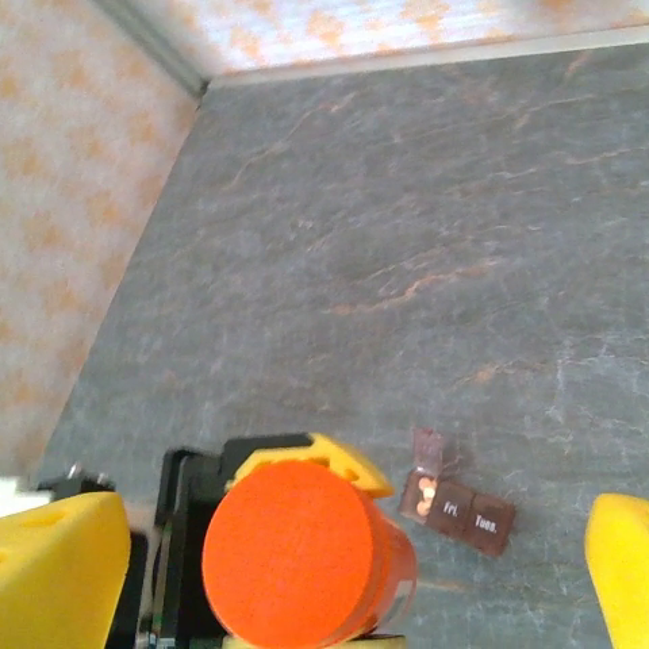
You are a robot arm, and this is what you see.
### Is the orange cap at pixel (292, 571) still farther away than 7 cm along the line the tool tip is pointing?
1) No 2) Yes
1

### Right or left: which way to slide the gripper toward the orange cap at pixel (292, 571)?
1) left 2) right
1

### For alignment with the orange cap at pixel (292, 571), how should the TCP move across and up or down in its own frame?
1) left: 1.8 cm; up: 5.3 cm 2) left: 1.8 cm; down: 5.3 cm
2

